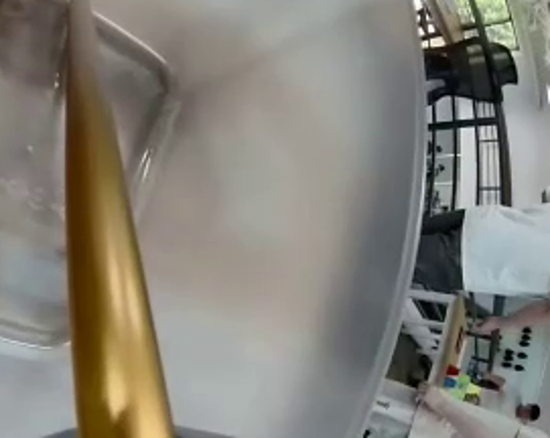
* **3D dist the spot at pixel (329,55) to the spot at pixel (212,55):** 12.2 centimeters
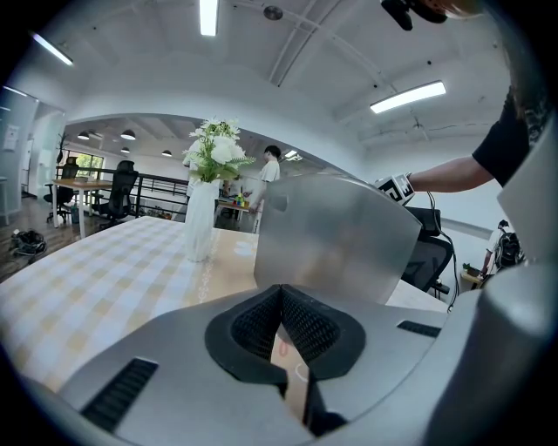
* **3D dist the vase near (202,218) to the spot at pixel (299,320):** 33.3 centimeters
